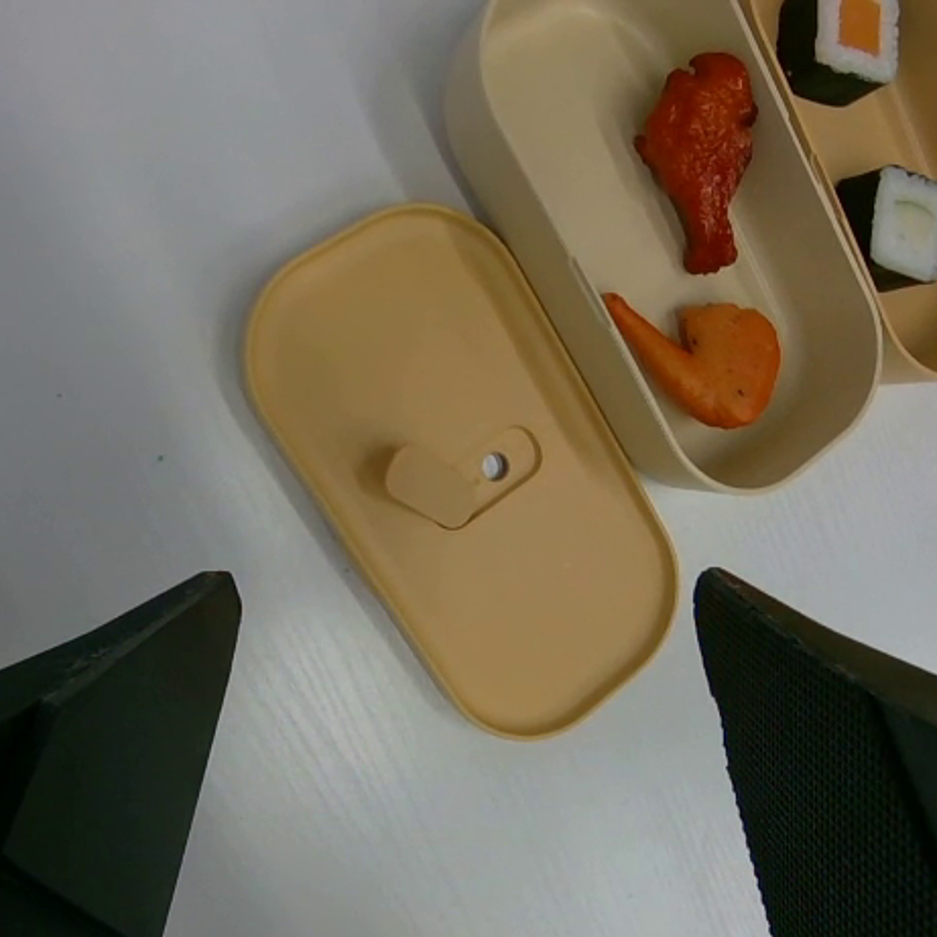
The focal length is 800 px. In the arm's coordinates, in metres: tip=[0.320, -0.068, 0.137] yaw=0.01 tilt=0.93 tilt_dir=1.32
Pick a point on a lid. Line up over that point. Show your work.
Lid: at (417, 391)
Going straight down, the gripper lands at: (346, 554)
Gap right in the image ~ 0.024 m
Gap up in the image ~ 0.054 m
Image right, in the arm's axes = (cos(yaw), sin(yaw)) = (cos(0.01), sin(0.01)) = (1.000, 0.010)
Image up, in the arm's axes = (-sin(yaw), cos(yaw)) = (-0.010, 1.000)
Move = gap right * image right + gap up * image up = 0.024 * (1.000, 0.010) + 0.054 * (-0.010, 1.000) = (0.023, 0.054) m
Target = tip + move = (0.320, -0.068) + (0.023, 0.054) = (0.343, -0.014) m
Distance to move = sqrt(0.023**2 + 0.054**2) = 0.059 m
Lined up already (within 0.02 m)? 0.059 >= 0.02, so no
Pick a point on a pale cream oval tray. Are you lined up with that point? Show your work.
Pale cream oval tray: at (557, 80)
Going straight down, the gripper lands at: (346, 554)
Gap right in the image ~ 0.075 m
Gap up in the image ~ 0.167 m
Image right, in the arm's axes = (cos(yaw), sin(yaw)) = (cos(0.01), sin(0.01)) = (1.000, 0.010)
Image up, in the arm's axes = (-sin(yaw), cos(yaw)) = (-0.010, 1.000)
Move = gap right * image right + gap up * image up = 0.075 * (1.000, 0.010) + 0.167 * (-0.010, 1.000) = (0.073, 0.168) m
Target = tip + move = (0.320, -0.068) + (0.073, 0.168) = (0.393, 0.100) m
Distance to move = sqrt(0.073**2 + 0.168**2) = 0.183 m
Lined up (within 0.02 m)? 0.183 >= 0.02, so no
